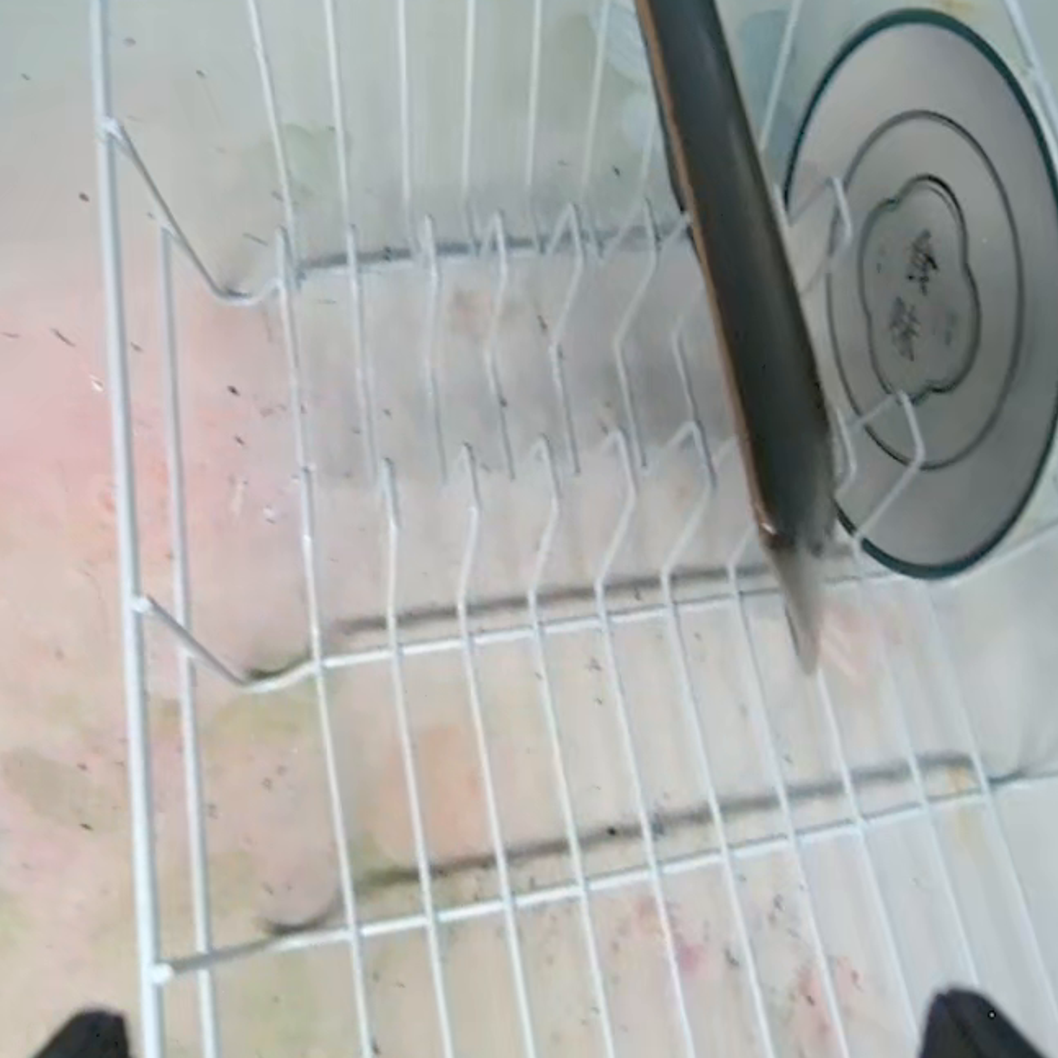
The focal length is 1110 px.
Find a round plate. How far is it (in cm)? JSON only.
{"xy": [947, 295], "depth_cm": 37.8}
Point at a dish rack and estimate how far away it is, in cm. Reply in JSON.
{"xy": [576, 882], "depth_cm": 38.9}
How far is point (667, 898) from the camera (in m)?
0.392
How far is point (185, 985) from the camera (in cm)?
36.4
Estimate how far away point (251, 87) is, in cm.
49.8
